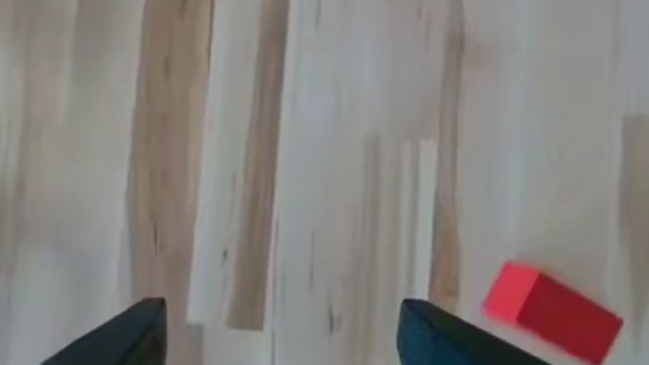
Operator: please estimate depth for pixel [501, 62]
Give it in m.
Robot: 0.331m.
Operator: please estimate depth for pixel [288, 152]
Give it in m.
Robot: 0.323m.
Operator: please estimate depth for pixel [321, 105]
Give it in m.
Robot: 0.327m.
